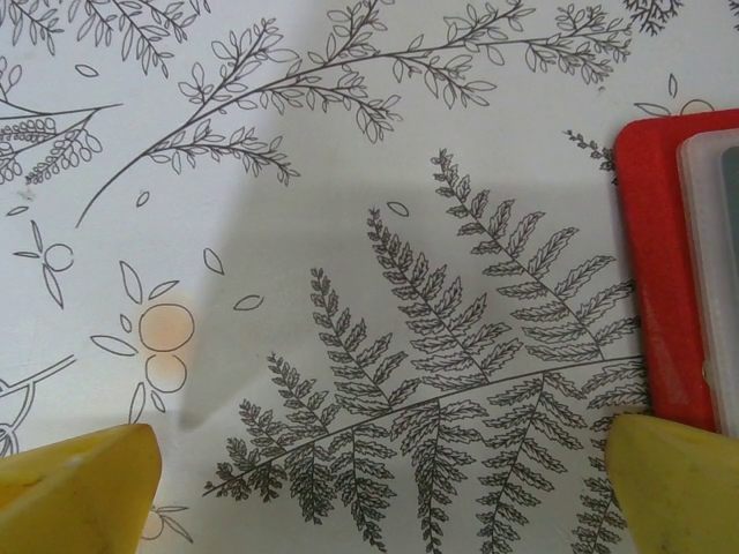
Along the viewing direction, how far away is the surface at (144, 255)? (in inches)
4.0 inches

How far is it from the surface at (144, 255) over to the surface at (477, 55)? (in inches)
3.4 inches

Compute the depth of the surface at (678, 305) in camera coordinates. (in inches)
3.6 inches

depth from camera for the surface at (477, 55)
(in inches)
3.9 inches

Could you work out the distance between the surface at (472, 387) and the surface at (678, 305)? (in inches)
1.8 inches

Can you tell how far the surface at (472, 387) is from the camera? (in inches)
3.8 inches

